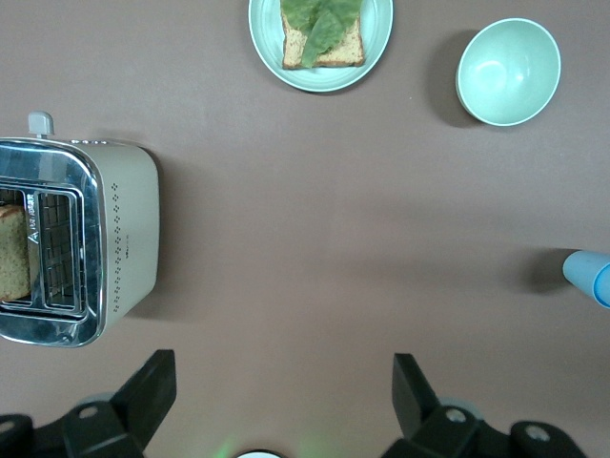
Give me the range from the camera to the point at (x=431, y=357). Use mm. roughly 643 mm
Depth of the point at (x=579, y=418) from the viewer (mm)? roughly 664 mm
what depth is the point at (x=105, y=319) at
Use mm. roughly 454 mm
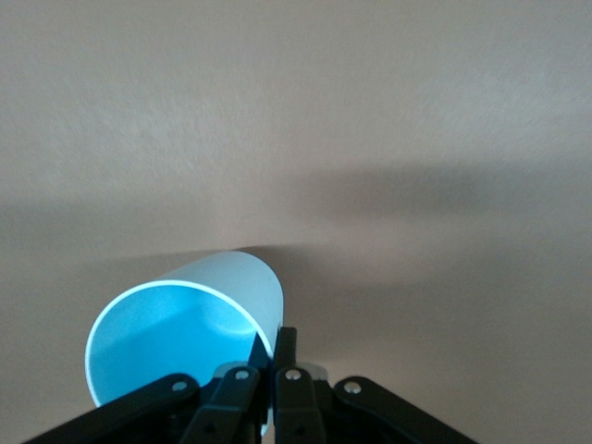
Give me the range from the camera to the point at (x=12, y=231). Use mm. roughly 220 mm
Depth of the point at (x=544, y=336) from the viewer (mm)? roughly 232 mm
what depth is the point at (x=367, y=329) at
Use mm. roughly 231 mm
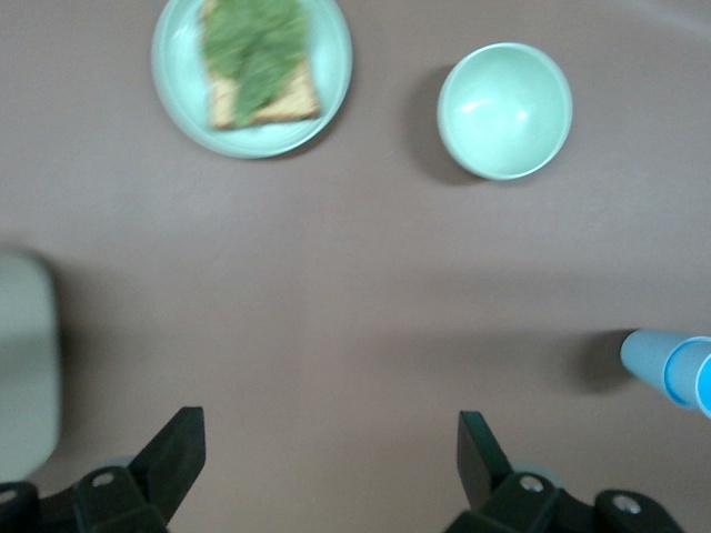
Give me the range from the camera to the point at (x=310, y=347). Use mm. roughly 504 mm
Depth of the point at (x=36, y=425) from the viewer (mm)? roughly 441 mm
what depth is the point at (x=509, y=303) at
Use mm. roughly 512 mm
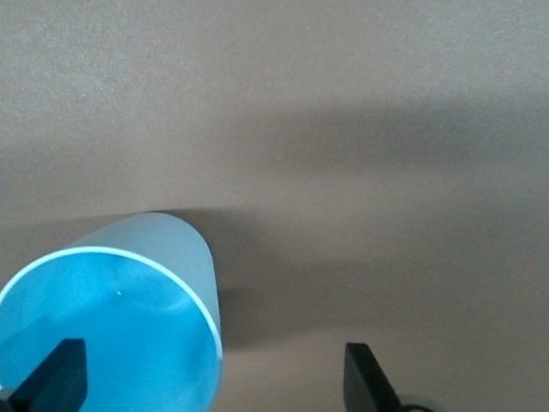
Give me the range from the camera to the point at (x=447, y=134). Use mm. roughly 212 mm
Depth of the point at (x=401, y=341) from the viewer (mm)? roughly 236 mm
what depth is the point at (x=332, y=198) at
Use mm. roughly 215 mm
